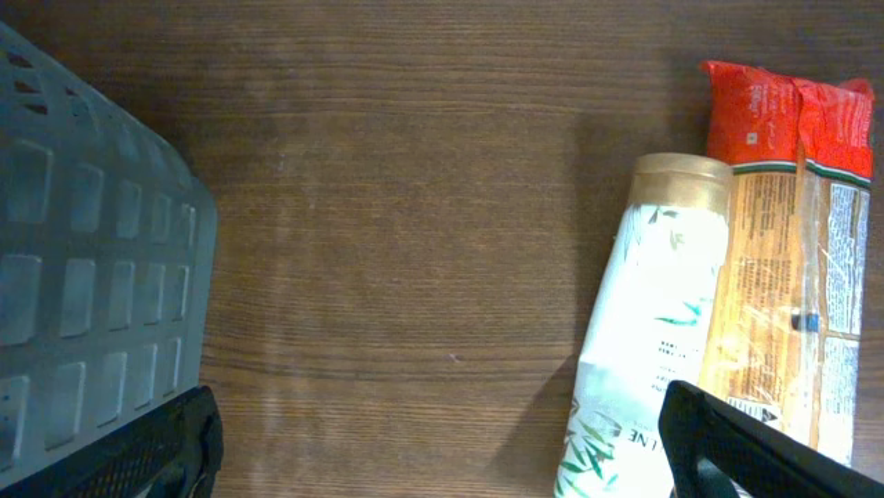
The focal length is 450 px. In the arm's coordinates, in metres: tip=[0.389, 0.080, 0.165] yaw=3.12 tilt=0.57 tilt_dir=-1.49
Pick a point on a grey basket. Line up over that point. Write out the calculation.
Grey basket: pixel (108, 219)
Spot straight below the gripper: (460, 339)
Error right in the image ≈ -0.131 m
Error up in the image ≈ 0.052 m
Image right, in the arm's axes = (cos(yaw), sin(yaw)) = (cos(3.12), sin(3.12)) = (-1.000, 0.022)
Image up, in the arm's axes = (-sin(yaw), cos(yaw)) = (-0.022, -1.000)
Move = error right × image right + error up × image up = -0.131 × (-1.000, 0.022) + 0.052 × (-0.022, -1.000) = (0.130, -0.055) m
Target = tip + move = (0.389, 0.080) + (0.130, -0.055) = (0.519, 0.025) m
Distance to move = √(0.130² + (-0.055)²) = 0.141 m
Lined up already (within 0.02 m)? 0.141 ≥ 0.02, so no
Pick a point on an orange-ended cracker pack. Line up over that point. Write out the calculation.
Orange-ended cracker pack: pixel (790, 122)
Spot straight below the gripper: (460, 339)
Error right in the image ≈ 0.172 m
Error up in the image ≈ 0.116 m
Image right, in the arm's axes = (cos(yaw), sin(yaw)) = (cos(3.12), sin(3.12)) = (-1.000, 0.022)
Image up, in the arm's axes = (-sin(yaw), cos(yaw)) = (-0.022, -1.000)
Move = error right × image right + error up × image up = 0.172 × (-1.000, 0.022) + 0.116 × (-0.022, -1.000) = (-0.175, -0.112) m
Target = tip + move = (0.389, 0.080) + (-0.175, -0.112) = (0.214, -0.032) m
Distance to move = √((-0.175)² + (-0.112)²) = 0.208 m
Lined up already (within 0.02 m)? 0.208 ≥ 0.02, so no
